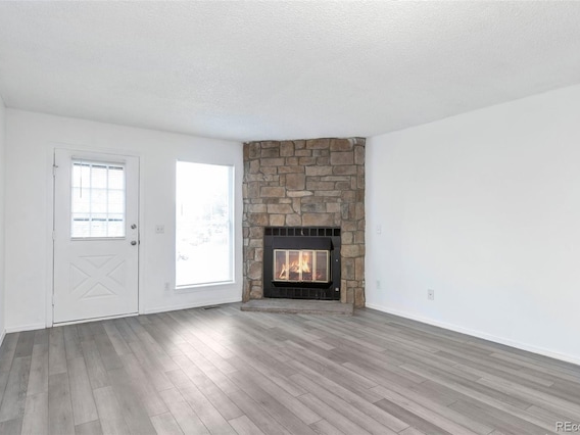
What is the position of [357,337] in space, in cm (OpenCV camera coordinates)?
(71, 126, 377)

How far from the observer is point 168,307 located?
4867 mm

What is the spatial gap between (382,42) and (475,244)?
8.14 ft

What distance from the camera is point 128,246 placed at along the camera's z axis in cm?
461

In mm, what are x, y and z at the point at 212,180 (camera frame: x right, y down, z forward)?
(-1123, -543, 5290)

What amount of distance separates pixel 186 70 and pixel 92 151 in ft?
7.17

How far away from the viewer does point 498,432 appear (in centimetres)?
207

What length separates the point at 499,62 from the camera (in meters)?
2.68

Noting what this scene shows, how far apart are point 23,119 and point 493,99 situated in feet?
16.2

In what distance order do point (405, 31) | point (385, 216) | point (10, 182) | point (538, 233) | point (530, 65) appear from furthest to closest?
point (385, 216), point (10, 182), point (538, 233), point (530, 65), point (405, 31)

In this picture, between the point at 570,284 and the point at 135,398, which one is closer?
the point at 135,398

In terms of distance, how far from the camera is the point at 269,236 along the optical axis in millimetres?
5345

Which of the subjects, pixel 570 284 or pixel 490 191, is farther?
pixel 490 191

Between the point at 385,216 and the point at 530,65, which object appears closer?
the point at 530,65

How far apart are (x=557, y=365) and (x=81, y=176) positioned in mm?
5225

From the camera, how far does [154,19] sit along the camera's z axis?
2.14 m

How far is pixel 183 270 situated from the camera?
508 centimetres

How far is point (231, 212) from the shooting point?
17.7 ft

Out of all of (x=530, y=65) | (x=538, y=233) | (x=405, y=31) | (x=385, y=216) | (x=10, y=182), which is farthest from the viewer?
(x=385, y=216)

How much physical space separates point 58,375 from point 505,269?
4.08 m

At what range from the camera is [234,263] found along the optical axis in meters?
5.39

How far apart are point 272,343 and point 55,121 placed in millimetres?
3481

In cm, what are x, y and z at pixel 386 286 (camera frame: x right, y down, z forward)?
(130, 93, 486)
